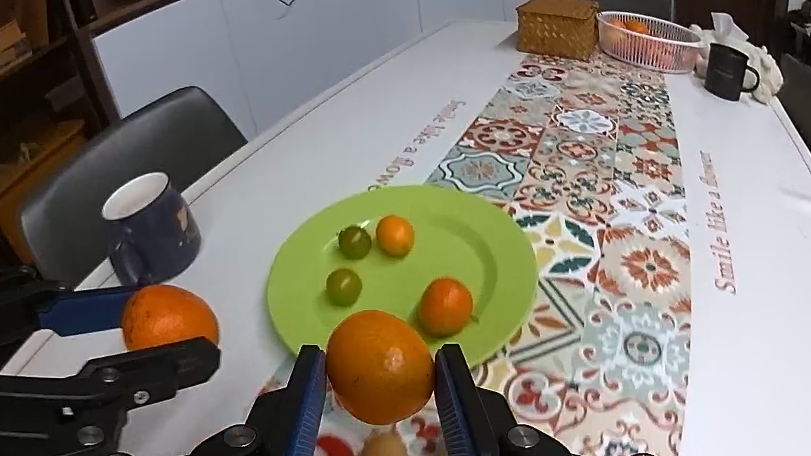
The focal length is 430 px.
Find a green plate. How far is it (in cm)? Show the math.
Position in the image: (467, 239)
Endpoints: (273, 262), (536, 281)
Size in the image = √((536 − 273)² + (281 − 262)²) = 264 px
Physical size ≈ 21.9 cm
Depth = focal length × physical size ÷ size in the image = 430 × 21.9 ÷ 264 = 35.7 cm
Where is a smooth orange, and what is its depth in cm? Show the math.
Position in the image: (444, 313)
Endpoints: (432, 335), (459, 281)
Size in the image = √((459 − 432)² + (335 − 281)²) = 60 px
Physical size ≈ 4.1 cm
Depth = focal length × physical size ÷ size in the image = 430 × 4.1 ÷ 60 = 29.4 cm
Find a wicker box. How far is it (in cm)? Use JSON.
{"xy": [554, 25], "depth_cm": 71.8}
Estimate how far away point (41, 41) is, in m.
0.680
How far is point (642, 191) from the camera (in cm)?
40.4
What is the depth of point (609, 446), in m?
0.220
